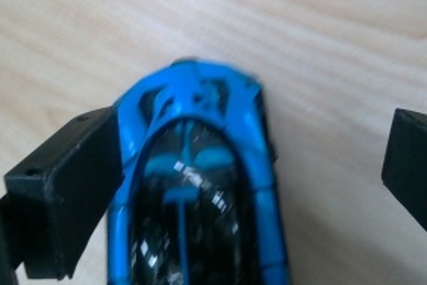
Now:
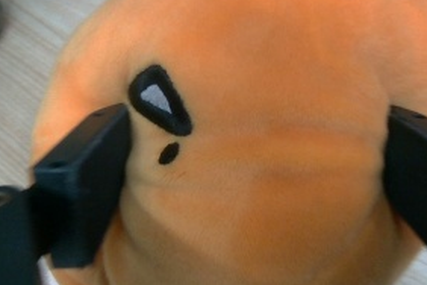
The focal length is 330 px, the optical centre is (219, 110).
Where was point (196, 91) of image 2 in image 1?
out of view
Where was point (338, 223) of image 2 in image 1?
out of view
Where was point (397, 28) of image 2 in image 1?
out of view
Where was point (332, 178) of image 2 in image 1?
out of view
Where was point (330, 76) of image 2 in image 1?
out of view
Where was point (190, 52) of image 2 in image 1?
out of view
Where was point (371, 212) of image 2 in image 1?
out of view
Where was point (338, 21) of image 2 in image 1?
out of view
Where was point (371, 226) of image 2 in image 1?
out of view
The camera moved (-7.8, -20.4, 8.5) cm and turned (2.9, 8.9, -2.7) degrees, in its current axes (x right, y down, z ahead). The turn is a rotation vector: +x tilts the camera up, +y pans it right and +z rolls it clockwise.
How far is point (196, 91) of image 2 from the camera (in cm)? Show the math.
In image 1: out of view, so can't triangulate
Depth ≈ 8.6 cm
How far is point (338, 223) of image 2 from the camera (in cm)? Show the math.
In image 1: out of view, so can't triangulate
Depth ≈ 7.7 cm
